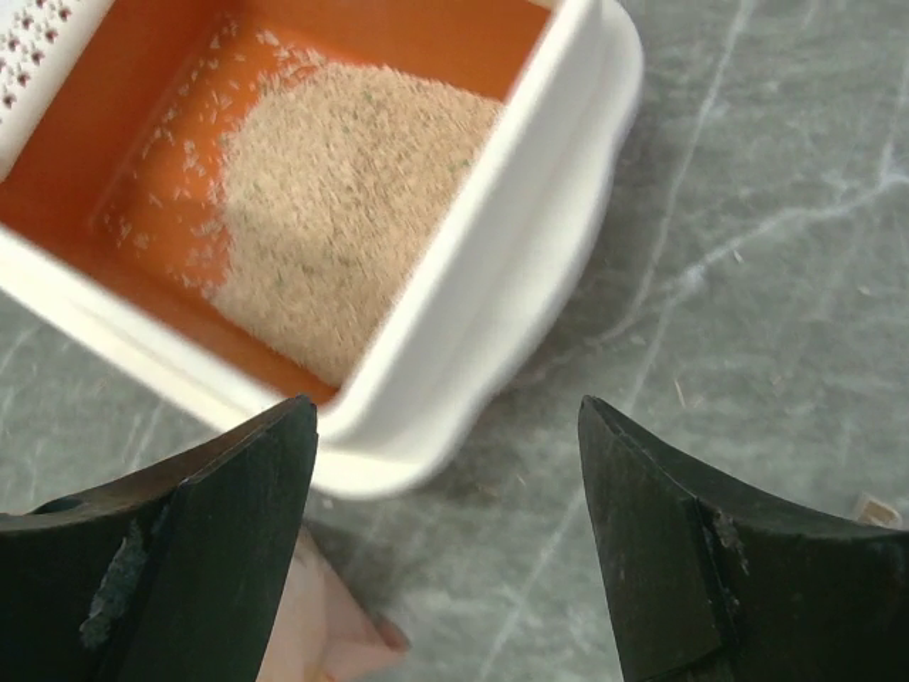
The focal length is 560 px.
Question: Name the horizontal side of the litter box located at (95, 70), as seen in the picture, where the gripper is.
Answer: Right.

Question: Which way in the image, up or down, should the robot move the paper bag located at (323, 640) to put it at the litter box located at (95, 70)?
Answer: Up.

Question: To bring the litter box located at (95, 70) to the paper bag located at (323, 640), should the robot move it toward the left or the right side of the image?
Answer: Right.

